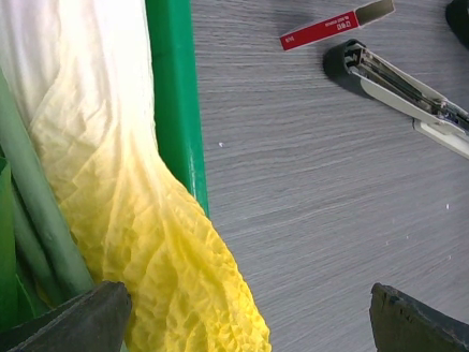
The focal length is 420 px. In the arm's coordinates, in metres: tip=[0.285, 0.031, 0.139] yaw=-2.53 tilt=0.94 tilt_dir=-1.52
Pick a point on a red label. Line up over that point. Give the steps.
Red label: at (337, 24)
Going straight down, the gripper lands at: (207, 278)
Error right in the image ~ 0.119 m
Error up in the image ~ 0.137 m
Image right, in the arm's axes = (cos(yaw), sin(yaw)) = (cos(-2.53), sin(-2.53)) = (-0.819, -0.574)
Image up, in the arm's axes = (-sin(yaw), cos(yaw)) = (0.574, -0.819)
Move = error right * image right + error up * image up = 0.119 * (-0.819, -0.574) + 0.137 * (0.574, -0.819) = (-0.019, -0.181) m
Goal = tip + move = (0.285, 0.031) + (-0.019, -0.181) = (0.266, -0.150) m
Length of the move = sqrt((-0.019)**2 + (-0.181)**2) = 0.182 m
Lined up before the move (within 0.02 m)? 0.182 >= 0.02, so no
